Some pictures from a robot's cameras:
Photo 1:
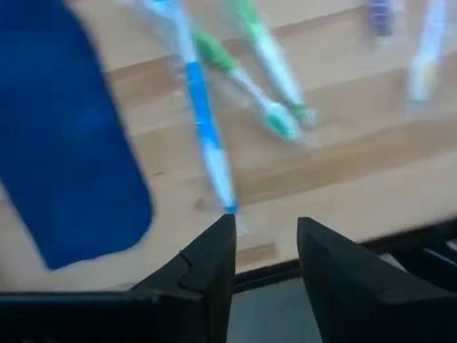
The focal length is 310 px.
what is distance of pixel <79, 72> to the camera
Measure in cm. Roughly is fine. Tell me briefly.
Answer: 21 cm from the camera.
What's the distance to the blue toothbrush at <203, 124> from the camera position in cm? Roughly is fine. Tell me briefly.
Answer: Close to 22 cm.
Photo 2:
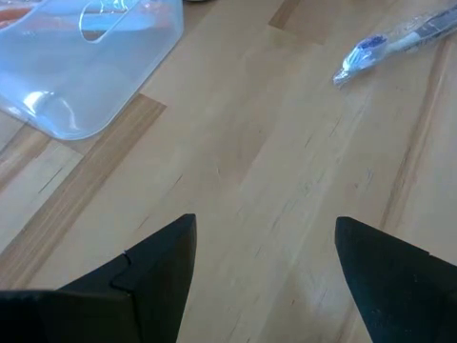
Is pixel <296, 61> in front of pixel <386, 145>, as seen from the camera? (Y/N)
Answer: N
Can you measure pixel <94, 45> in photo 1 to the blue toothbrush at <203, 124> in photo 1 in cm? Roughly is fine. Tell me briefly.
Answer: Looks like 9 cm.
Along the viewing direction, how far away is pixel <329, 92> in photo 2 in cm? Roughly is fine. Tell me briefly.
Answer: That's 19 cm.
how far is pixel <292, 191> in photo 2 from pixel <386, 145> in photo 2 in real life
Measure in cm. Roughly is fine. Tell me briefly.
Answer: approx 6 cm
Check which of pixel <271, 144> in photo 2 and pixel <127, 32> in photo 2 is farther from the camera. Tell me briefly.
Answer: pixel <127, 32> in photo 2
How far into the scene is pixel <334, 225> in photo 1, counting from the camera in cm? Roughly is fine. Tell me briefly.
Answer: Roughly 29 cm.
